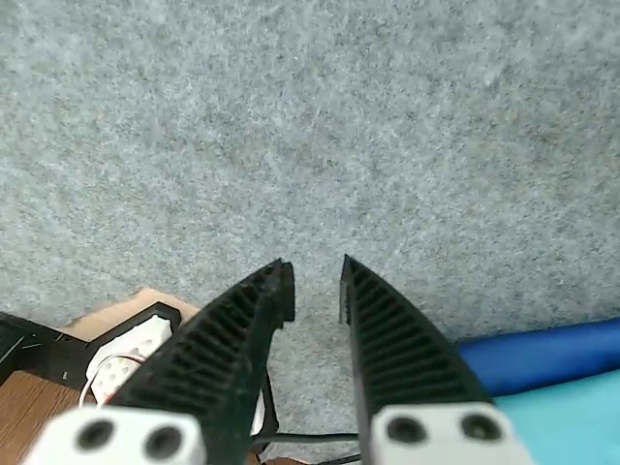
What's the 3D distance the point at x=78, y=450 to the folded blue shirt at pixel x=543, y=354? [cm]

About 23.4cm.

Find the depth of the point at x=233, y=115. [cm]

About 20.1cm.

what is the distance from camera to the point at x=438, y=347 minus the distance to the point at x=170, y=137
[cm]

About -11.1cm.

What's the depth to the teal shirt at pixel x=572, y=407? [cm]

About 22.9cm.

